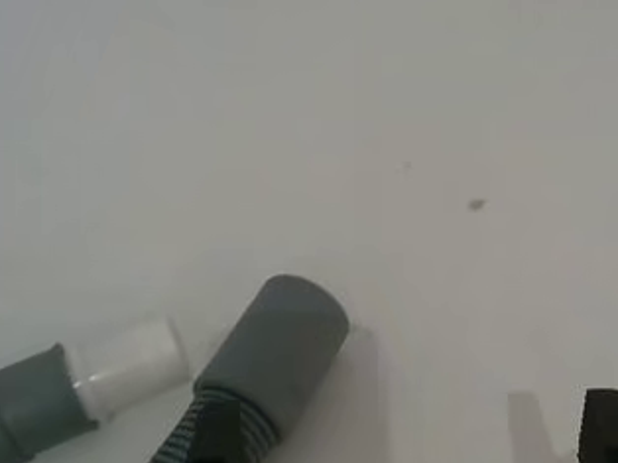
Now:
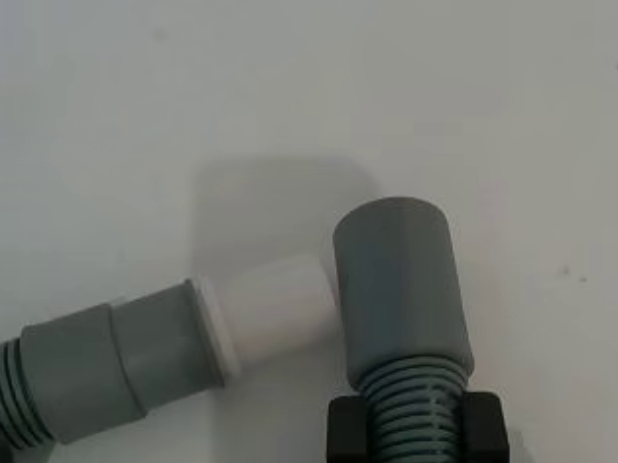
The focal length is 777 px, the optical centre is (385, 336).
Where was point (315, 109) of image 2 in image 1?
[159, 200]
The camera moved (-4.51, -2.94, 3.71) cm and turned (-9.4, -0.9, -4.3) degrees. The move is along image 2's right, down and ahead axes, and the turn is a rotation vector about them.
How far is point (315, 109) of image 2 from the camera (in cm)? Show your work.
Same point in image 1: (159, 200)
Lens distortion: small
With the camera's turn undone = (159, 200) rotated by (9.4, 0.9, 4.3) degrees = (178, 47)
Parallax in x = 178 - 315 = -137 px
Pixels from centre = 178 - 385 = -207 px
Depth = (focal length × move right - pixels from centre × move ahead) / parallax = (777 × (-4.51) - (-207) × 3.71) / (-137) = (-3504.27 - (-767.97)) / (-137) = -2736.3 / (-137) = 20.0 cm
